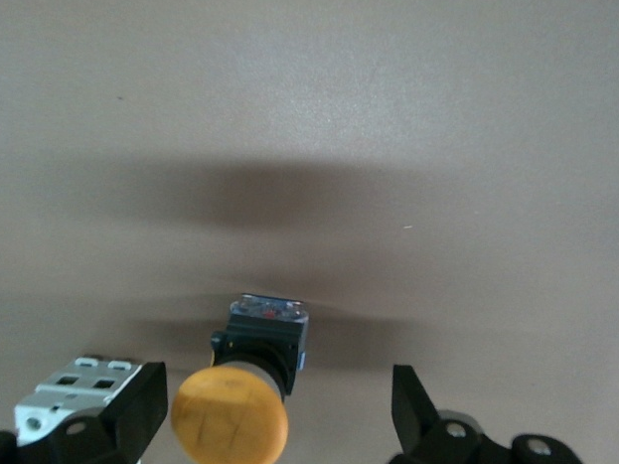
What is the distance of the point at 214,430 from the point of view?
120mm

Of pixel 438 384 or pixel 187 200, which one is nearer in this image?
pixel 187 200

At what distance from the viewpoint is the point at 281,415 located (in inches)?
4.78

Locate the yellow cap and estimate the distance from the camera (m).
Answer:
(231, 419), 0.119 m

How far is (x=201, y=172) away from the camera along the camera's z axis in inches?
7.17

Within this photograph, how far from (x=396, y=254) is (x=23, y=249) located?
0.610 feet

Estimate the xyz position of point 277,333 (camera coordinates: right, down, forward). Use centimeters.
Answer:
(-1.3, 4.3, 16.3)

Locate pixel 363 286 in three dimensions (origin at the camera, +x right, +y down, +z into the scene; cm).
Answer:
(2.7, 2.8, 19.4)

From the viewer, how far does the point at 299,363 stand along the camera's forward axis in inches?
6.79

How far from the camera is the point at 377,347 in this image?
0.660 ft

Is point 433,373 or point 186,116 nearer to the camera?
point 186,116

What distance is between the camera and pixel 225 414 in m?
0.12

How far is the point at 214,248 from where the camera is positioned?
0.19 metres

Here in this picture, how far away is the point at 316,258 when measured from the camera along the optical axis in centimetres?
19.1

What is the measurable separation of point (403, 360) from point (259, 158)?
0.419 ft

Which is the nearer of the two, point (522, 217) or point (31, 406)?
point (31, 406)

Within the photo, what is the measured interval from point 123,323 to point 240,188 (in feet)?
0.31

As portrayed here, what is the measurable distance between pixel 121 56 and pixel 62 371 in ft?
0.50
